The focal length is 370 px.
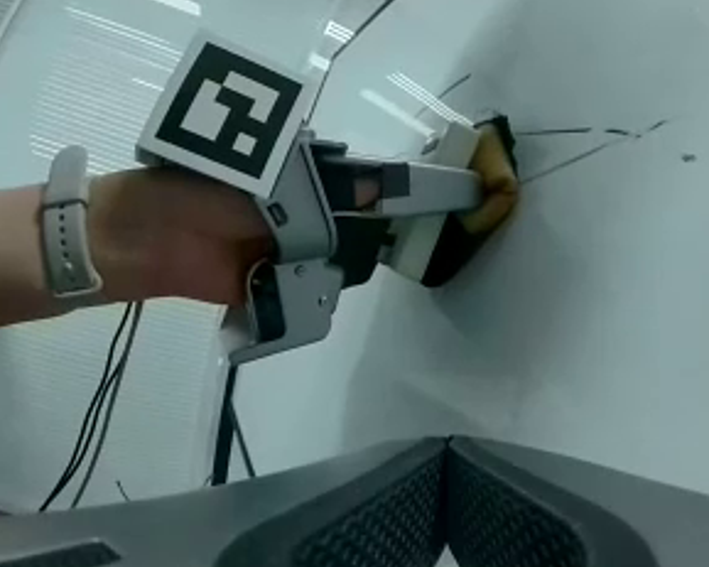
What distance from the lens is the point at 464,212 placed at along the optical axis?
0.735 feet

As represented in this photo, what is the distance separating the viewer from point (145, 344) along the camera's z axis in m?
1.154

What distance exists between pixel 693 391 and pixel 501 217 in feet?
0.497

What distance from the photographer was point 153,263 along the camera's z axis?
0.607 feet

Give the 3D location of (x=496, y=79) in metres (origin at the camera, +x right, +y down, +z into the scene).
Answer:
(0.110, -0.169, 0.261)

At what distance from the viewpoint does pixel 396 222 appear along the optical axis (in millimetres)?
234

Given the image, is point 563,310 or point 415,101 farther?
point 415,101

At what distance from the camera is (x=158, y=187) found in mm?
175

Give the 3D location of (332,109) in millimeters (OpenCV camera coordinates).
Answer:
(-55, -336, 690)

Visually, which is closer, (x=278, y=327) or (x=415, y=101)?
(x=278, y=327)

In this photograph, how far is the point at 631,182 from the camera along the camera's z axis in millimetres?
143

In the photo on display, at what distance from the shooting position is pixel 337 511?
0.072 meters

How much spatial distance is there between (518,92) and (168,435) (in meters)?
1.366

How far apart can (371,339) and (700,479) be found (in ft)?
0.915

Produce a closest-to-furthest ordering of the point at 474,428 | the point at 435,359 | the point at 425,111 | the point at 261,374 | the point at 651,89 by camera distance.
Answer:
the point at 651,89 → the point at 474,428 → the point at 435,359 → the point at 425,111 → the point at 261,374

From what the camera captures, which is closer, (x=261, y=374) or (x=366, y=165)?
(x=366, y=165)

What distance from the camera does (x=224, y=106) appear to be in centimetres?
16.4

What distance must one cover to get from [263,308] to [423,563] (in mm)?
146

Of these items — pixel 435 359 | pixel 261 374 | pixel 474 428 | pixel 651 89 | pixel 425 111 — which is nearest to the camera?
pixel 651 89

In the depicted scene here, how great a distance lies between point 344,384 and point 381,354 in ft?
0.242

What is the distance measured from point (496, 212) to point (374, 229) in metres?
0.079

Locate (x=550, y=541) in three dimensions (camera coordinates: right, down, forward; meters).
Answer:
(0.035, 0.053, 0.060)

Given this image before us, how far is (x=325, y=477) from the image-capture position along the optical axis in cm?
8.5
